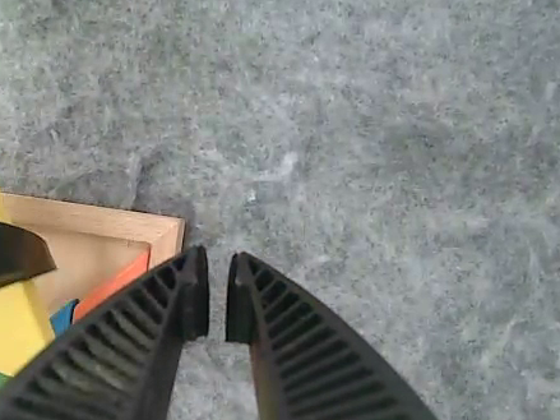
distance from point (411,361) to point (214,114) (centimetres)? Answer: ~12 centimetres
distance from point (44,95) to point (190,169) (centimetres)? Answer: ~7 centimetres
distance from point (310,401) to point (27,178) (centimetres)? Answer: ~18 centimetres
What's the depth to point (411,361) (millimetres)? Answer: ~214 millimetres
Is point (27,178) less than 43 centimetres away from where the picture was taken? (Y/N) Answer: Y
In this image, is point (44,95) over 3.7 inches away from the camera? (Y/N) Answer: Y
